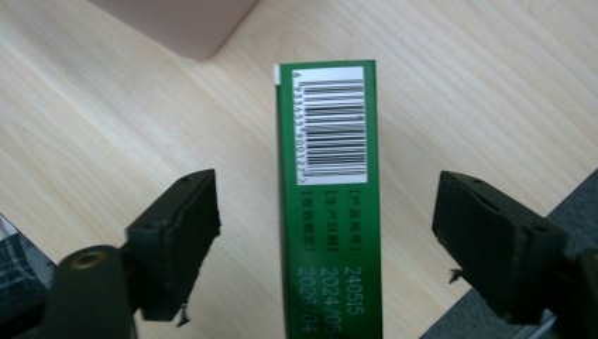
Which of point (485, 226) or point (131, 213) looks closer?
point (485, 226)

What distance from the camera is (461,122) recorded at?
0.215 meters

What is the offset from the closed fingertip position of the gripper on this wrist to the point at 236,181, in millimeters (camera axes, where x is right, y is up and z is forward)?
(-56, -3, 120)

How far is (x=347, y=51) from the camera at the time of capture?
219mm

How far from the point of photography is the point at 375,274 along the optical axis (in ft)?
0.261

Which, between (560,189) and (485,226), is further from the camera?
(560,189)

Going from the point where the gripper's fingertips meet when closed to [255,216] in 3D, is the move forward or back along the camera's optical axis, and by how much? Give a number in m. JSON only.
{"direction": "forward", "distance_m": 0.120}

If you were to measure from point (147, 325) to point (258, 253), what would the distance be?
0.111 meters

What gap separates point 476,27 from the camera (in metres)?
0.210

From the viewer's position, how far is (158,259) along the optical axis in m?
0.066

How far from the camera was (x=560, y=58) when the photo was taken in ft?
0.678

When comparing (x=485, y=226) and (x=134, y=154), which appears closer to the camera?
(x=485, y=226)

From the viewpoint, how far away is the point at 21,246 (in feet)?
0.965

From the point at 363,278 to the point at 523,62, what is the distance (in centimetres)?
21.4

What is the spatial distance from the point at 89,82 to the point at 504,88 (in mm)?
306

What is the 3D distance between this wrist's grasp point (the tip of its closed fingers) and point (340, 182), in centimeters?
3.4

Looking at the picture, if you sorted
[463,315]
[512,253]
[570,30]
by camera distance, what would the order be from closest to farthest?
1. [512,253]
2. [570,30]
3. [463,315]

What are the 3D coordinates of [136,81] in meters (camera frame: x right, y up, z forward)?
(-0.124, 0.067, 0.233)

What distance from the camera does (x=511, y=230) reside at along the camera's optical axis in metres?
0.064

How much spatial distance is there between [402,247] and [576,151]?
0.443ft

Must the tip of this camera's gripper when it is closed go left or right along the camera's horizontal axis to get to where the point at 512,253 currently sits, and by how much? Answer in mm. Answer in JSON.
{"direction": "right", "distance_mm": 36}

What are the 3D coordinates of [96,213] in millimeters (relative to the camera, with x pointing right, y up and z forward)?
(-161, -36, 243)

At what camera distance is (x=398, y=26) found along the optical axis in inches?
8.45

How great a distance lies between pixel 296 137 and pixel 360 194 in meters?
0.022

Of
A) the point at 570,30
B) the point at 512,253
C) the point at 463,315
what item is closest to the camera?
the point at 512,253

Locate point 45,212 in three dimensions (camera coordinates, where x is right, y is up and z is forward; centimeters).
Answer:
(-20.5, -3.5, 24.6)

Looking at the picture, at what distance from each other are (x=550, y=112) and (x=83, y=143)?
34.5cm
